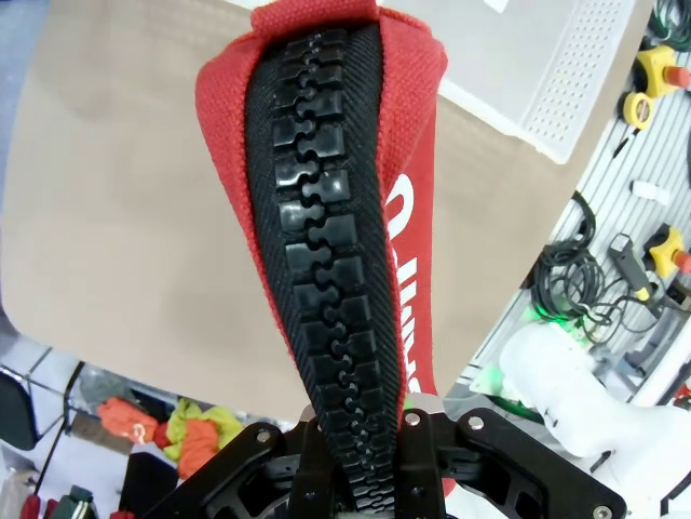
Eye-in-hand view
The spot at [606, 346] is how far from the camera?
A: 1.42 m
B: 0.74 m
C: 2.74 m
D: 5.27 m
B
The spot at [14, 341] is how far from the camera?
A: 2.87 m
B: 1.32 m
B
The spot at [166, 401] is how far from the camera?
A: 2.73 m
B: 1.42 m
C: 5.25 m
B
The spot at [313, 74] is how far from the camera?
A: 0.01 m
B: 0.07 m
C: 0.03 m
D: 0.02 m
B
The spot at [321, 486] is how far from the camera?
A: 0.17 m
B: 0.02 m
C: 0.08 m
D: 0.04 m
C
The spot at [197, 397] is how far from the camera?
A: 0.11 m
B: 0.45 m
C: 0.22 m
B
Give the depth of the spot at [71, 65] relative to the camera.
A: 0.26 m
B: 0.73 m
C: 0.44 m
D: 1.23 m
A
